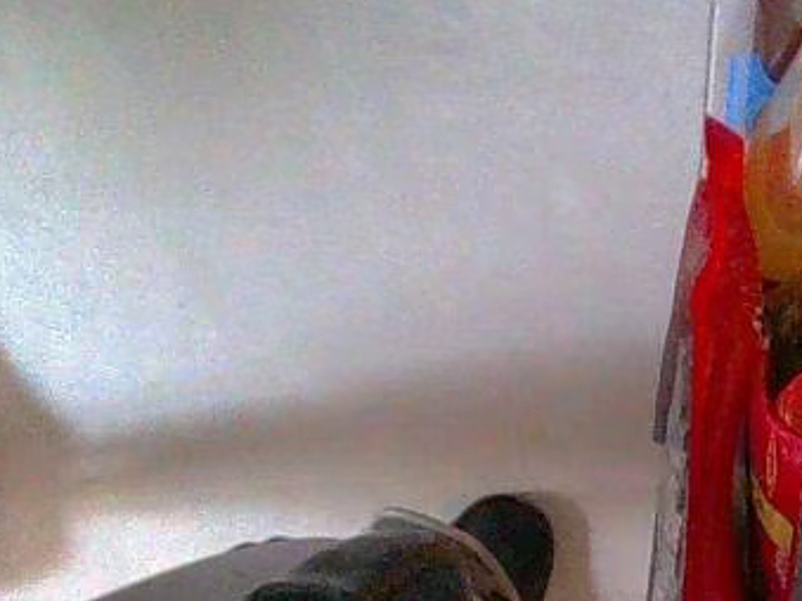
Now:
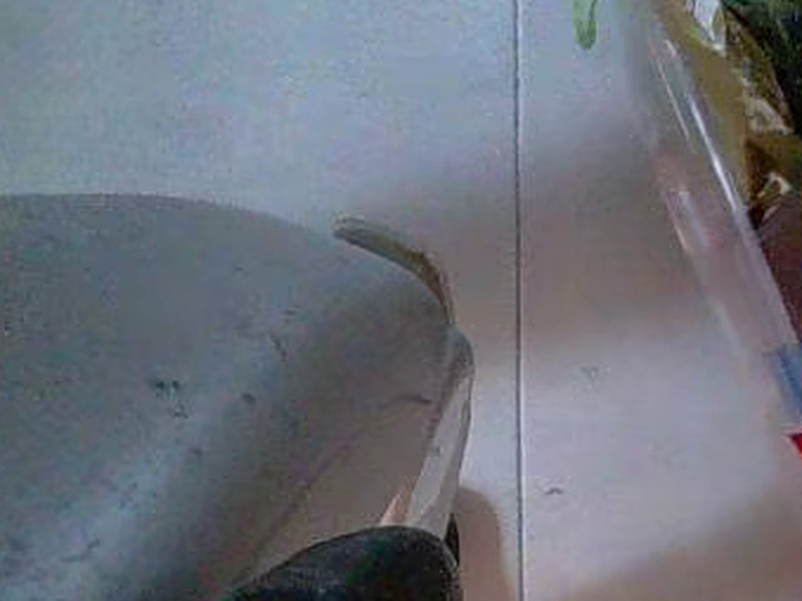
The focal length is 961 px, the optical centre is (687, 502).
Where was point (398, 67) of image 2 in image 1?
out of view
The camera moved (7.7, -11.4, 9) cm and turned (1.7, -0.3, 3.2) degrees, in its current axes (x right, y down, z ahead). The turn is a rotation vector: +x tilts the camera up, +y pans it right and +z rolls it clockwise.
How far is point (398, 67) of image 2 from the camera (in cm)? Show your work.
Same point in image 1: out of view, so can't triangulate
Depth ≈ 56.4 cm
